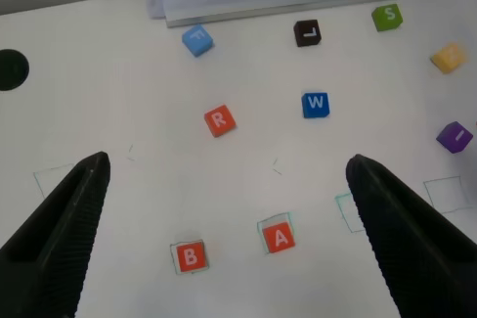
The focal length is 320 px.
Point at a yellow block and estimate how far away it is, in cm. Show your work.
Pixel: (448, 57)
Edge pixels: (442, 47), (458, 68)
Size in the image = sqrt((458 - 442)**2 + (68 - 47)**2) = 26 px
Real size ~ 3.6 cm
Depth = focal length * real size / size in the image = 320 * 3.6 / 26 = 44.3 cm
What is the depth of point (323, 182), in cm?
40.4
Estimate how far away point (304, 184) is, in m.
0.40
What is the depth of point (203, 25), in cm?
43.4
